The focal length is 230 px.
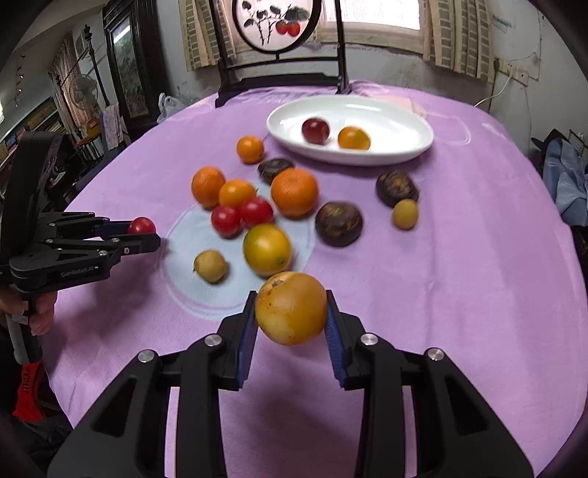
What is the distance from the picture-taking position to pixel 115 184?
0.329 meters

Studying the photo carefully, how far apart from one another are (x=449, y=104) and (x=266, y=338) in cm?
63.2

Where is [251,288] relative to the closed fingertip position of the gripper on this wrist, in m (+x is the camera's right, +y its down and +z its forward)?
(-0.032, 0.001, 0.041)

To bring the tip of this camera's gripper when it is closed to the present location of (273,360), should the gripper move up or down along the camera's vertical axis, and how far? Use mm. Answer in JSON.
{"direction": "down", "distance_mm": 42}

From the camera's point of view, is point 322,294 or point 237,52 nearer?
point 322,294

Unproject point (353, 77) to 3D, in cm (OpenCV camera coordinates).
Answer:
(31.1, -81.4, 88.2)

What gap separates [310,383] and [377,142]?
0.310m

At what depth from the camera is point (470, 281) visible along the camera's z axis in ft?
0.469

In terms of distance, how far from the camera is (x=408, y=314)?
0.139 m

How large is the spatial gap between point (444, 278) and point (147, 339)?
24.6cm

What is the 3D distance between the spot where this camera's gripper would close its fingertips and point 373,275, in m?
0.072

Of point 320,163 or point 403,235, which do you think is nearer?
point 403,235

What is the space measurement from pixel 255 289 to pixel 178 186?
0.670 feet

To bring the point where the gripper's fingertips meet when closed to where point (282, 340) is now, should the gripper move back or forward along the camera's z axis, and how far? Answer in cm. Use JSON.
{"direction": "back", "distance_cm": 3.5}

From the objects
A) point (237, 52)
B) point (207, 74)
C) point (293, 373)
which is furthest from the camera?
point (207, 74)

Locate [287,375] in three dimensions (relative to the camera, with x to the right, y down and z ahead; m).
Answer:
(-0.002, 0.086, 0.125)

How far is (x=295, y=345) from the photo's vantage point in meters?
0.097

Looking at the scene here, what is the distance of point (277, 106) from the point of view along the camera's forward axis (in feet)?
1.396

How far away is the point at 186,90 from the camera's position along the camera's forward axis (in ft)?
4.074

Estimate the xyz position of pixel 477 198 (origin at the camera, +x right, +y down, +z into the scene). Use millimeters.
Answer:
(220, -49, 197)

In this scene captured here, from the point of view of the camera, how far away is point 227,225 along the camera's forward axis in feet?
0.644

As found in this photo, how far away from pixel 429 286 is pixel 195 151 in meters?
0.383

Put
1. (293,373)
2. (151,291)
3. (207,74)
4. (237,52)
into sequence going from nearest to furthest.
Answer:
(293,373)
(151,291)
(237,52)
(207,74)

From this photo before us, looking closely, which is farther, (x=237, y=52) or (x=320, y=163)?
(x=237, y=52)

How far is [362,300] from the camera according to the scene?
15.3 centimetres

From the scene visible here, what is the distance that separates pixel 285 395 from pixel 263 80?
2.200 feet

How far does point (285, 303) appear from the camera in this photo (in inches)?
3.70
